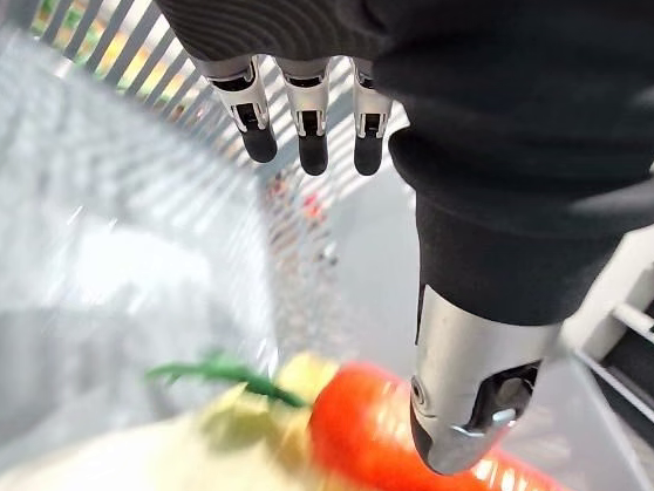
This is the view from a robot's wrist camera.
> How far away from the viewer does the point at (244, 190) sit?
around 38.6 cm
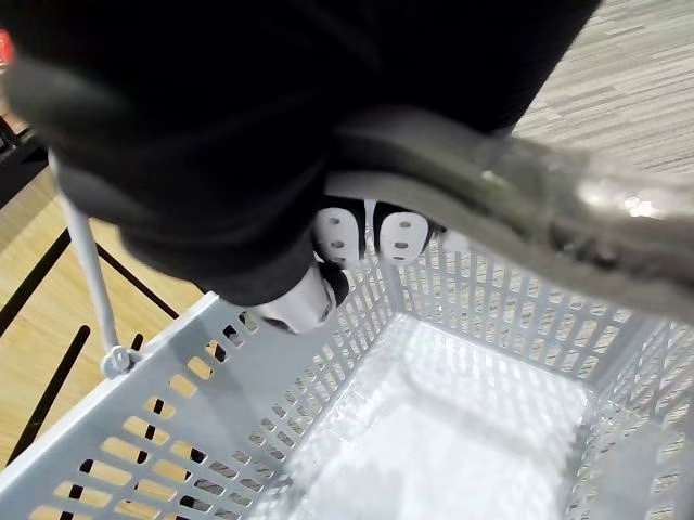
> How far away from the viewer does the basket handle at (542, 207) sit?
around 5.9 cm
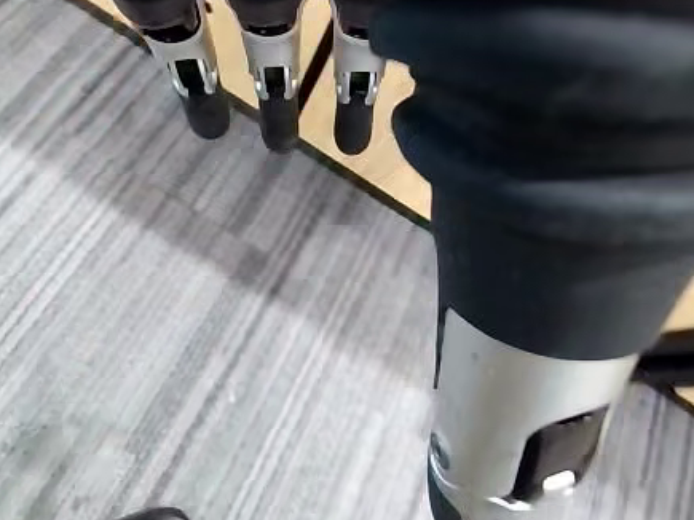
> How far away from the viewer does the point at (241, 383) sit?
around 57.4 cm
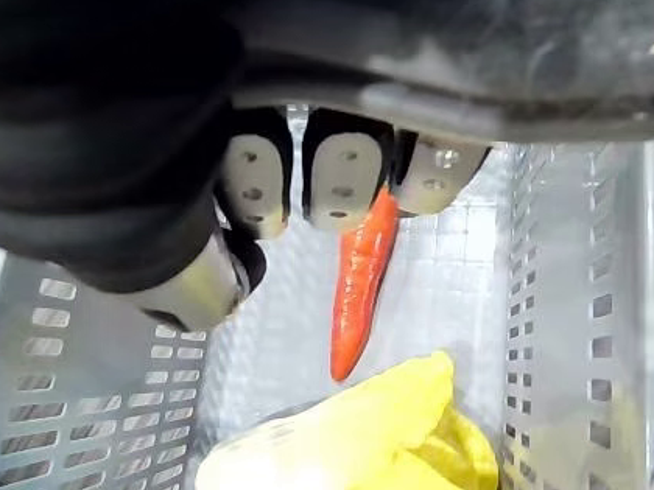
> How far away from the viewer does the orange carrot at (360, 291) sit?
around 33.3 cm
